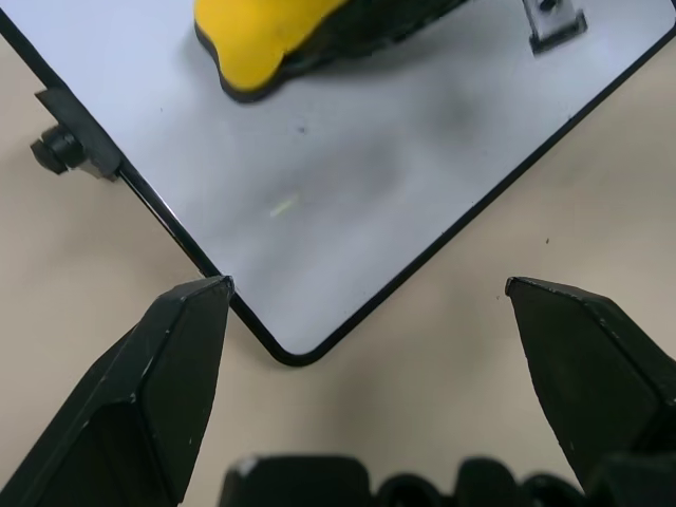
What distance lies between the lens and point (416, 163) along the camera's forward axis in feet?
0.557

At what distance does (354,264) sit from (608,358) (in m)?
0.101

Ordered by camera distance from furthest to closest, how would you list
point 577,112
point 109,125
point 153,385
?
point 577,112 > point 109,125 > point 153,385

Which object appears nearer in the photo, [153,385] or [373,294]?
[153,385]

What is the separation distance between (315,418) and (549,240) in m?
0.118

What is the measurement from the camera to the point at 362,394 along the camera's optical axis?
0.151m

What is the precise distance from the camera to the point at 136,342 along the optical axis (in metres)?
0.066

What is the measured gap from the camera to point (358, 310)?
160mm

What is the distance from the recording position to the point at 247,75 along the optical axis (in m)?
0.138

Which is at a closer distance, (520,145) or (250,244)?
(250,244)

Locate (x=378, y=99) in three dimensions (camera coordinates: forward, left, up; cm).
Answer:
(16.5, -1.6, 6.2)

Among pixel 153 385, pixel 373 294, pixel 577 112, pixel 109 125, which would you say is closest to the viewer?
pixel 153 385

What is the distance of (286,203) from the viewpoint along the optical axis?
15.4cm

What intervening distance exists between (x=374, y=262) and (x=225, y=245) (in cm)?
5.6

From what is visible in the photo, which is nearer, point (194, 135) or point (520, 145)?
point (194, 135)

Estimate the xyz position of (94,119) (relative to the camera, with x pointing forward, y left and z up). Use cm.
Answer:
(13.4, 7.9, 4.5)

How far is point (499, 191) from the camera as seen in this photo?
18.1 cm

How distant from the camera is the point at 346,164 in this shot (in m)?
0.161

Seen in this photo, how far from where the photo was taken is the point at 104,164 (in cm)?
13.3

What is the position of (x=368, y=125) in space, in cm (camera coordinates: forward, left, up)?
(16.4, -1.2, 5.2)

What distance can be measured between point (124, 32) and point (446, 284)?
0.147 m

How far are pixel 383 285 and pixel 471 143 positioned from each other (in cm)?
7.3

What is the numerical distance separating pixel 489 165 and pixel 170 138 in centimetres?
12.9
